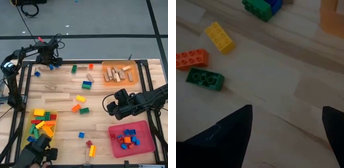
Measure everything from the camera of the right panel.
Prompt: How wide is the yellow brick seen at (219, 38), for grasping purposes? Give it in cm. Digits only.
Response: 3

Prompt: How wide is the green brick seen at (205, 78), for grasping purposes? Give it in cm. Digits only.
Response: 3

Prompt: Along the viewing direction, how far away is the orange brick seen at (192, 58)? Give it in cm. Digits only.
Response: 30

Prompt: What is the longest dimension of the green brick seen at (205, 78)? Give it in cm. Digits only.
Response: 7

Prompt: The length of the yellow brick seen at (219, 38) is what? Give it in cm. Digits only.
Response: 7

